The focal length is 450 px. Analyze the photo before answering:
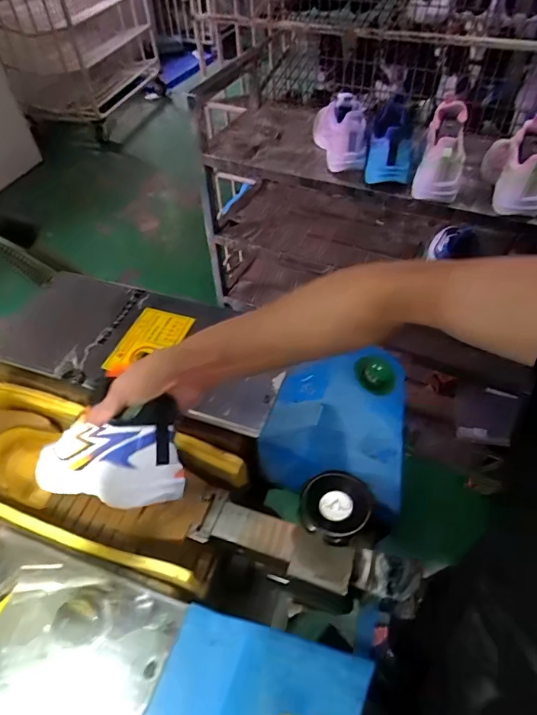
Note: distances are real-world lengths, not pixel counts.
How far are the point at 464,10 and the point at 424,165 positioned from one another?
0.66m

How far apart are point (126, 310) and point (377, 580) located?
1.626ft

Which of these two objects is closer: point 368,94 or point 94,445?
point 94,445

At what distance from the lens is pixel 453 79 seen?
4.190 feet

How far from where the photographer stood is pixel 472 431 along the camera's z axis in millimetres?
1189

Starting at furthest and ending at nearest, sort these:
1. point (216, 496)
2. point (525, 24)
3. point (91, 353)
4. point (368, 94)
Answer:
point (368, 94), point (525, 24), point (91, 353), point (216, 496)

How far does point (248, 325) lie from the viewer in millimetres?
416

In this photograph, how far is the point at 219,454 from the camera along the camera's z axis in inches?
20.90

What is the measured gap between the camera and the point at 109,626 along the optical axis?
404mm

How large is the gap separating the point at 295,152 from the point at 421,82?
538 millimetres

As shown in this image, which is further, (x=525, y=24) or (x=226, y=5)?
(x=226, y=5)

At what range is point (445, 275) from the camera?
36.0cm

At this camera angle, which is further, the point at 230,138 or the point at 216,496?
the point at 230,138

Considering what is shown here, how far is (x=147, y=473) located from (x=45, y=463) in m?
0.18

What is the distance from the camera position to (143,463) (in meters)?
0.43

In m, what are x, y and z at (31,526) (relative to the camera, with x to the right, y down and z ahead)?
(-0.255, 0.182, 0.482)

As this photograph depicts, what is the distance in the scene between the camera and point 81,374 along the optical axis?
59.9cm

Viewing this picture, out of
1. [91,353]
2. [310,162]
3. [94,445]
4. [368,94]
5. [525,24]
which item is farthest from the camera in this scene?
[368,94]

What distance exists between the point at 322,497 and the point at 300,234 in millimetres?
839

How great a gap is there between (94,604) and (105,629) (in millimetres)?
24

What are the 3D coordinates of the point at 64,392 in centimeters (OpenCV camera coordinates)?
(-27.4, 4.8, 60.0)

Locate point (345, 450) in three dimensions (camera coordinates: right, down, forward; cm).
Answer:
(9.1, 11.0, 52.4)

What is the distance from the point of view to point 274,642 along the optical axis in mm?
397
